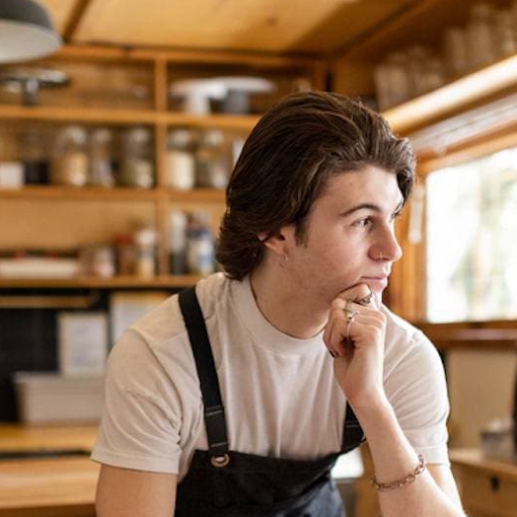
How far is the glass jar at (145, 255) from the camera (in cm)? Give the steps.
Endpoints: (145, 225), (145, 279)
Physical size ≈ 23.7 cm
Apparent size = 279 - 225 = 54 px
Focal length ≈ 1090 px
Depth = focal length × physical size / apparent size = 1090 × 23.7 / 54 = 478.4 cm
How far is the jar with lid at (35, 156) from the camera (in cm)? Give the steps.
Endpoints: (37, 127), (37, 186)
Physical size ≈ 26.0 cm
Apparent size = 186 - 127 = 59 px
Depth = focal length × physical size / apparent size = 1090 × 26.0 / 59 = 480.3 cm
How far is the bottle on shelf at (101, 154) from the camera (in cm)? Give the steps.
Endpoints: (99, 127), (102, 187)
Physical size ≈ 26.7 cm
Apparent size = √((102 - 99)² + (187 - 127)²) = 60 px
Depth = focal length × physical size / apparent size = 1090 × 26.7 / 60 = 485.1 cm
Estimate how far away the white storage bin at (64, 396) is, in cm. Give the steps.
Endpoints: (16, 398), (104, 398)
Physical size ≈ 37.8 cm
Apparent size = 104 - 16 = 88 px
Depth = focal length × physical size / apparent size = 1090 × 37.8 / 88 = 468.2 cm
